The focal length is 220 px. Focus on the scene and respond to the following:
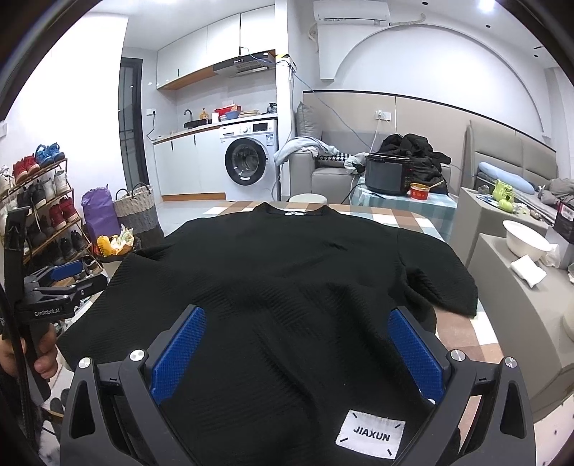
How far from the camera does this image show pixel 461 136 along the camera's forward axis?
229.0cm

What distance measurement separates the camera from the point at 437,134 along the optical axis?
2415 millimetres

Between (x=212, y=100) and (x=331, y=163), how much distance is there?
2512 mm

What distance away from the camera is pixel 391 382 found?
7.33 inches

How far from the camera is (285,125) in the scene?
2.115m

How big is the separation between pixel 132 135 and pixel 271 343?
384.1cm

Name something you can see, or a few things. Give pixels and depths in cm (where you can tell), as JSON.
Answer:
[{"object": "checked desk", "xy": [412, 219], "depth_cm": 60.0}, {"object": "white label", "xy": [371, 437]}]

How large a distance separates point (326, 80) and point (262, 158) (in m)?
1.637

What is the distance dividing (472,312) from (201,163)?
3177 mm

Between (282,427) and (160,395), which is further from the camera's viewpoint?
(282,427)

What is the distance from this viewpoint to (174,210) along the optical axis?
2.607 m

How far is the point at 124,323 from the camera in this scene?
24.5 cm

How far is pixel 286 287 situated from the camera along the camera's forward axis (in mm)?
324

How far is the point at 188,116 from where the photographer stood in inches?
121.12

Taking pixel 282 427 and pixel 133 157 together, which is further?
pixel 133 157

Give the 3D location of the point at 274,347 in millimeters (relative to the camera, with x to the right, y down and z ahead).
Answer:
(-25, 117, 240)

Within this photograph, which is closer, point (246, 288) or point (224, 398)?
point (224, 398)

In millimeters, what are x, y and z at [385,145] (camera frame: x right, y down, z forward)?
(1120, -1293, 2410)
